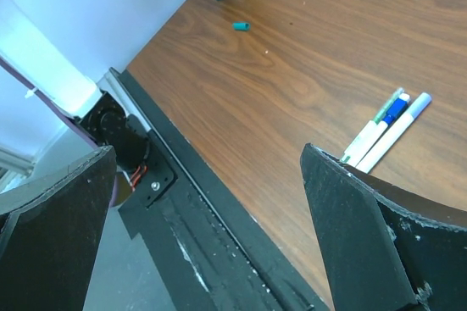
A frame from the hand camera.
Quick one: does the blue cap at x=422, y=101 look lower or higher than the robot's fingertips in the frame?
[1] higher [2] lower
[1]
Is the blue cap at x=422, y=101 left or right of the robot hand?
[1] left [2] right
[2]
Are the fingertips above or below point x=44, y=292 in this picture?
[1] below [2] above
[2]
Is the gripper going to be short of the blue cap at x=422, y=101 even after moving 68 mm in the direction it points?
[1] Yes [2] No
[1]
